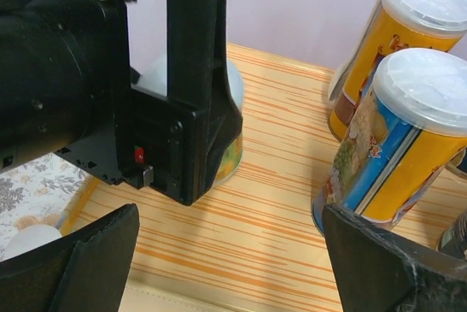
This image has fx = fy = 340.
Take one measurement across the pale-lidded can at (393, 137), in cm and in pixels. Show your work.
True size ≈ 15.0 cm
Edges: (314, 219), (466, 62)
Size in pixels = sqrt((466 - 314)^2 + (219 - 62)^2) = 219 px
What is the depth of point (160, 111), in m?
0.14
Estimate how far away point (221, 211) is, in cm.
27.5
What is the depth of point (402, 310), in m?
0.08
